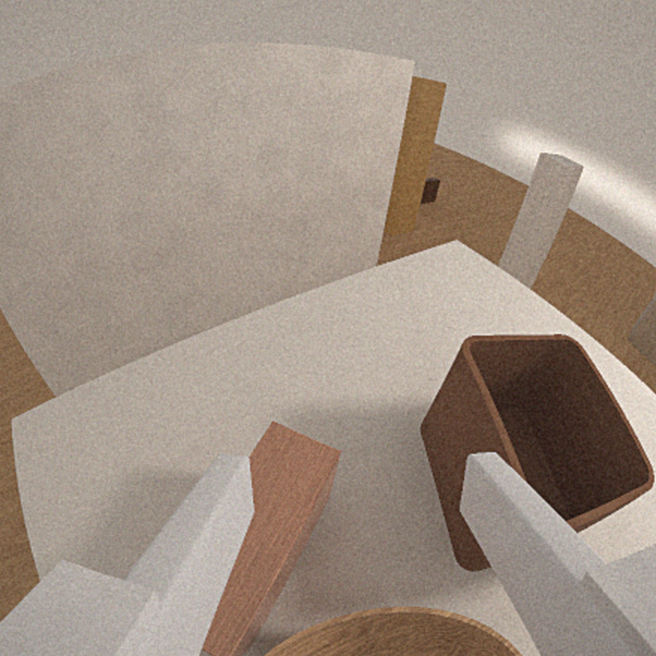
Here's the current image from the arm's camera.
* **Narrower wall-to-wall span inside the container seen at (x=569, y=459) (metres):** 0.120
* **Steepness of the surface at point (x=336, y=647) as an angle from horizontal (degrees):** 43
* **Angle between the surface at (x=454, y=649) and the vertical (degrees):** 40
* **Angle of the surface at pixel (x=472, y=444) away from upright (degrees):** 0
